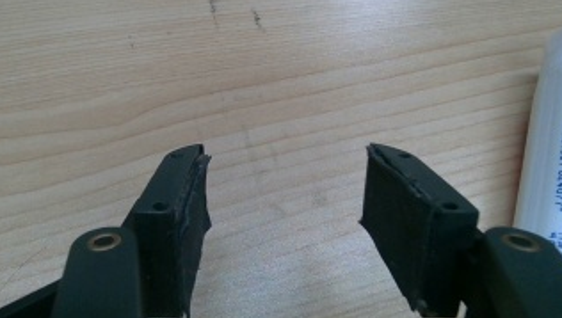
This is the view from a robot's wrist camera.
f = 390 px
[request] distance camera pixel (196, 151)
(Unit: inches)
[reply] approx. 3.7 inches
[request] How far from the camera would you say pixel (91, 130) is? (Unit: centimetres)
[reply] approx. 15.4 centimetres
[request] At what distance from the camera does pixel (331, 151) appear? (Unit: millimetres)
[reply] approx. 161 millimetres
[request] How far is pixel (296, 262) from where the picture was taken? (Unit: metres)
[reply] approx. 0.137 metres
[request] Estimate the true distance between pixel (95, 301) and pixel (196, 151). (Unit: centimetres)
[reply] approx. 4.7 centimetres
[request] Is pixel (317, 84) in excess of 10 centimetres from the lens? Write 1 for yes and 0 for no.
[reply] 1
